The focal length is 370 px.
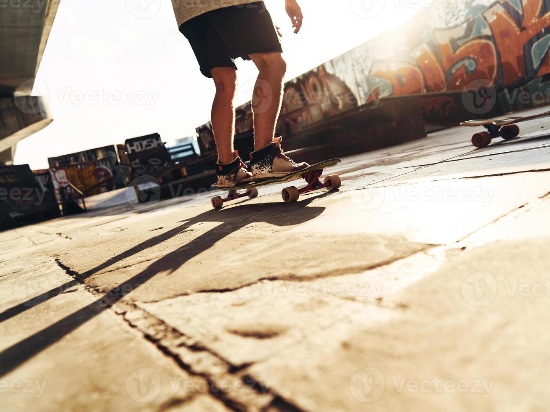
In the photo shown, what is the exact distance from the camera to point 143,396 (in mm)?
525

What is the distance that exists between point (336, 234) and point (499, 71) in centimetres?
989

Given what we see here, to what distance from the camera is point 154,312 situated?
829 mm

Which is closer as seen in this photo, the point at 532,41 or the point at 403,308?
the point at 403,308

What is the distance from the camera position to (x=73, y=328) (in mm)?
833

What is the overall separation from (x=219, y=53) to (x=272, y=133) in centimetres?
64

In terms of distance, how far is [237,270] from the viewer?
3.33ft

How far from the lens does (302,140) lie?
8.80 metres

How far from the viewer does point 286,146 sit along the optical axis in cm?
955

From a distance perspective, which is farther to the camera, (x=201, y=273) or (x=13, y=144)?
(x=13, y=144)

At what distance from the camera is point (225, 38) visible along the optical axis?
2115 mm

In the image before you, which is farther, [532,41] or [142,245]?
[532,41]

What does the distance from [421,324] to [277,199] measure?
6.72 ft

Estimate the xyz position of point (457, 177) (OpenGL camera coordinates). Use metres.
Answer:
(0.86, 0.13, -1.70)

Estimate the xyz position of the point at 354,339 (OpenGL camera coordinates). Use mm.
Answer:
(121, -201, -548)

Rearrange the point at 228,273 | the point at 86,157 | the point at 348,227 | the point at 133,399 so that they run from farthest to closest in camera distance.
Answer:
the point at 86,157
the point at 348,227
the point at 228,273
the point at 133,399

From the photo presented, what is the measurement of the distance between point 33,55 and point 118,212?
9.17m

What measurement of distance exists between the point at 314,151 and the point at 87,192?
14049 mm

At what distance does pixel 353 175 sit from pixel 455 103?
8.31m

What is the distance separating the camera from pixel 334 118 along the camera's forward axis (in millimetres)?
8133

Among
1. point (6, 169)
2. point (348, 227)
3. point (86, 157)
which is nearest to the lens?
point (348, 227)

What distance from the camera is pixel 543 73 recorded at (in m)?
8.08

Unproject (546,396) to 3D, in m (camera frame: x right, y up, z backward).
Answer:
(0.28, -0.20, -0.38)
